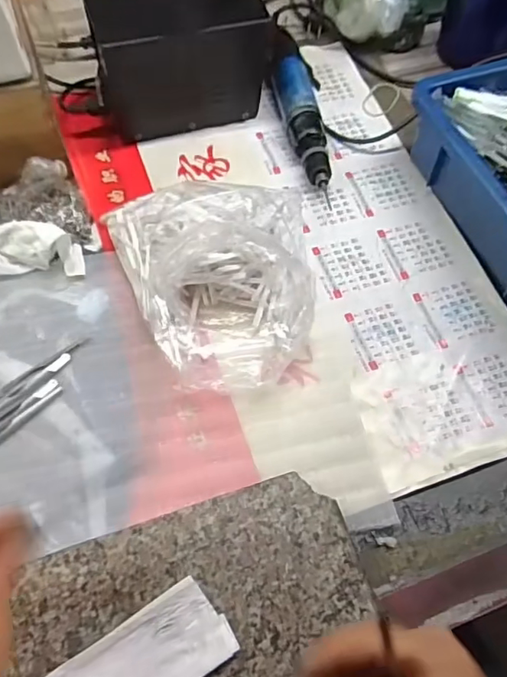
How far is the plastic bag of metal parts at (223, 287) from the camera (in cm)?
43.8
